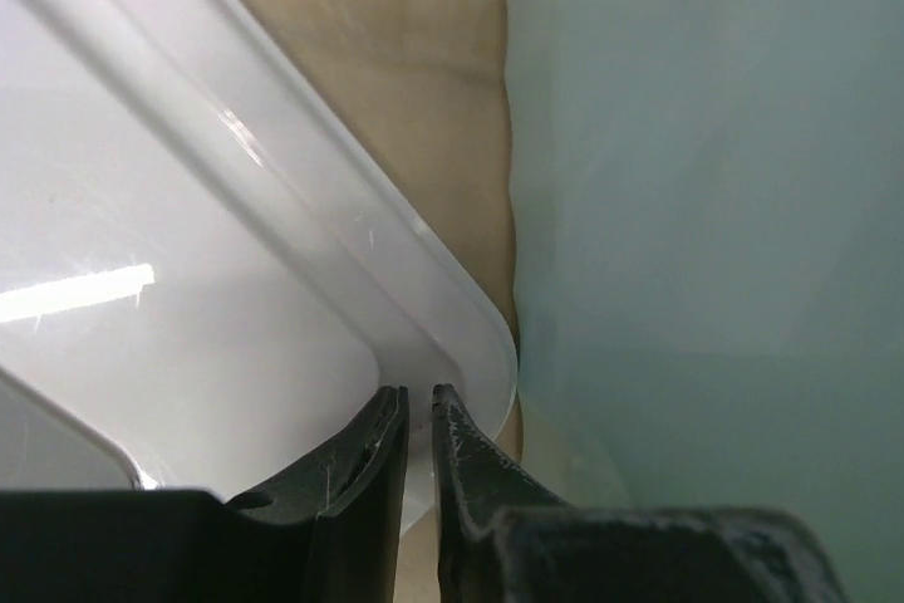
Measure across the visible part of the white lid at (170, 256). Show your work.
Actual size ≈ 10.2 cm
Opposite edges: (55, 404), (306, 85)
Apparent size = √((306 - 55)² + (404 - 85)²) = 406 px
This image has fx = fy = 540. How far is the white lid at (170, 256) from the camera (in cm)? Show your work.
Distance from the camera = focal length · actual size / apparent size = 540 · 10.2 / 406 = 13.6 cm
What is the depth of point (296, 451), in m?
0.156
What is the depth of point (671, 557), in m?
0.031
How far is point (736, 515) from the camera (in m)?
0.033
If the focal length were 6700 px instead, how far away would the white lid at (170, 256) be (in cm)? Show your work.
Distance from the camera = focal length · actual size / apparent size = 6700 · 10.2 / 406 = 168.3 cm
